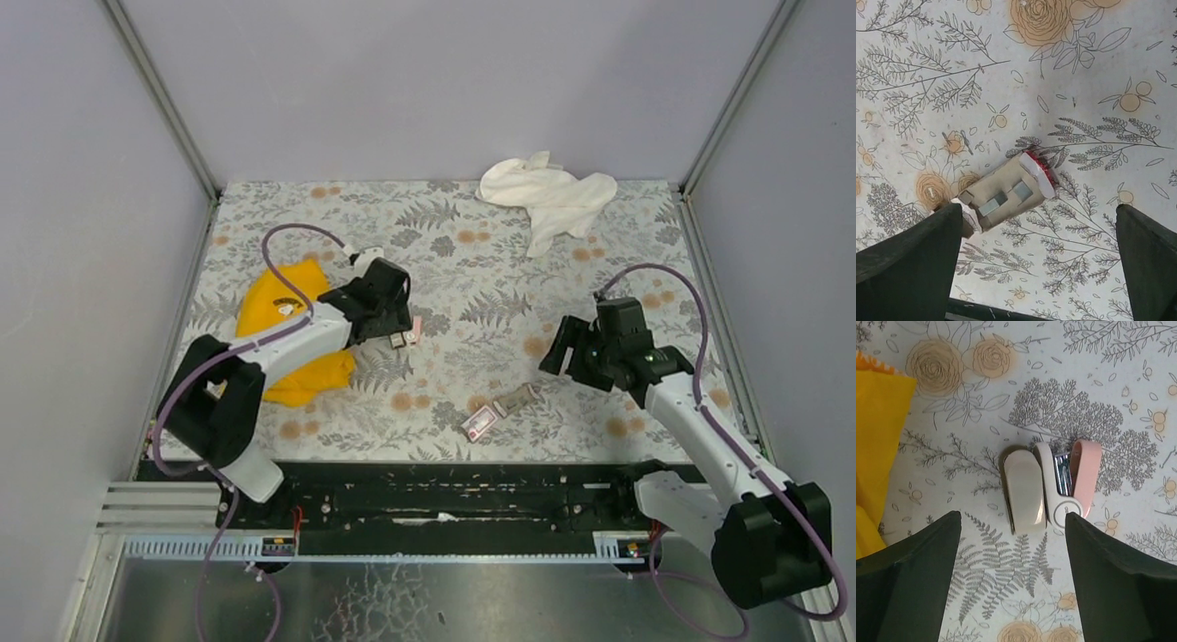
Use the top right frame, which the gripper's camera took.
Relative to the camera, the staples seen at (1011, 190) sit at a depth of 245 mm.
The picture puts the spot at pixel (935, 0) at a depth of 234 mm.
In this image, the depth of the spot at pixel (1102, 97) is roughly 200 mm.
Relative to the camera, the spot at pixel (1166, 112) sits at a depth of 185 mm.
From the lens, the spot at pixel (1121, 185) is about 210 mm away.
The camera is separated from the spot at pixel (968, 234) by 276 mm.
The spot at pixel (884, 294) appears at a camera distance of 78 mm.
